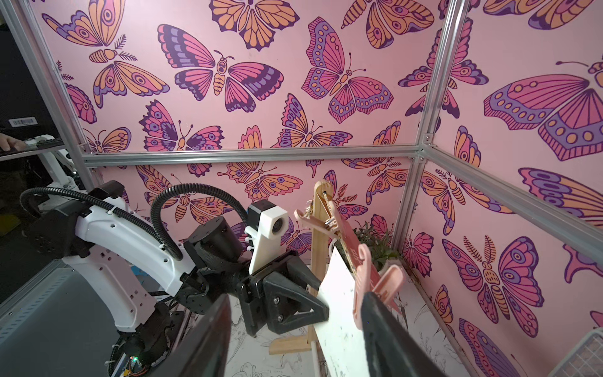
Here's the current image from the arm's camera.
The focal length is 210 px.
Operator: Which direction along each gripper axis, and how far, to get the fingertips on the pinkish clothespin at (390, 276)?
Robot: Right: 0.070 m / down: 0.041 m / forward: 0.052 m
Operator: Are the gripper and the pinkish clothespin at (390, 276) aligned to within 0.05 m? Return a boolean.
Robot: False
